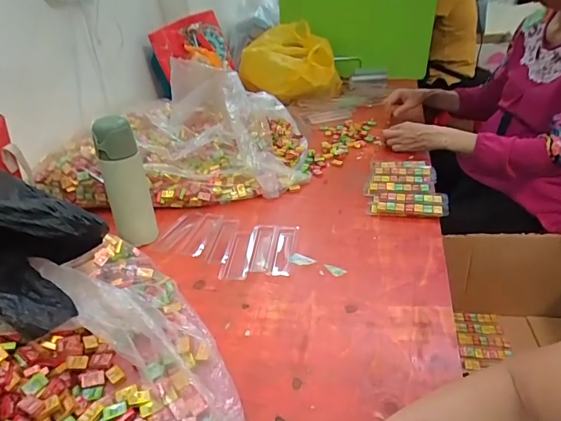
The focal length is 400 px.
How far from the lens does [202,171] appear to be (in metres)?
0.934

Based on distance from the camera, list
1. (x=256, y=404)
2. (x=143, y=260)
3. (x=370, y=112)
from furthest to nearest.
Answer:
(x=370, y=112)
(x=143, y=260)
(x=256, y=404)

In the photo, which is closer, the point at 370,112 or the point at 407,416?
the point at 407,416

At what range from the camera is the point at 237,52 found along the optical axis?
1.978 meters

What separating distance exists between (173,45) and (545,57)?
1073 millimetres

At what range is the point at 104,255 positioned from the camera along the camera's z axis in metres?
0.634

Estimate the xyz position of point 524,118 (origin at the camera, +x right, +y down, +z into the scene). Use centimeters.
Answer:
(63.3, -23.9, 102.5)

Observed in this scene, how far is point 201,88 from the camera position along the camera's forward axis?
1.074 metres

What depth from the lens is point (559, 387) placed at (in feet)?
1.090

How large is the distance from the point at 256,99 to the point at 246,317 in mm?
811

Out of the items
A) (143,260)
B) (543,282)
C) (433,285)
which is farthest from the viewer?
(543,282)

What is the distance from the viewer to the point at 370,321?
1.830 ft

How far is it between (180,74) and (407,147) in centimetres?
62.3

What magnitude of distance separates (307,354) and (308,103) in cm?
91.9

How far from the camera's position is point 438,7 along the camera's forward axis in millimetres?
1625

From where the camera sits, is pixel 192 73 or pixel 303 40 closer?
pixel 192 73

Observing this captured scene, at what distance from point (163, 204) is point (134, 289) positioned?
29.0 centimetres

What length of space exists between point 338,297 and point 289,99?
0.962 meters

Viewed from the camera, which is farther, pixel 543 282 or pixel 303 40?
pixel 303 40

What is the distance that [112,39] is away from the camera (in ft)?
3.570

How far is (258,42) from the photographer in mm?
1315

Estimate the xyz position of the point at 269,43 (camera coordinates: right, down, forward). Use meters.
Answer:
(-0.037, -0.564, 1.334)

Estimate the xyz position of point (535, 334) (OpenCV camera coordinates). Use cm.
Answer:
(69.6, 33.8, 107.8)
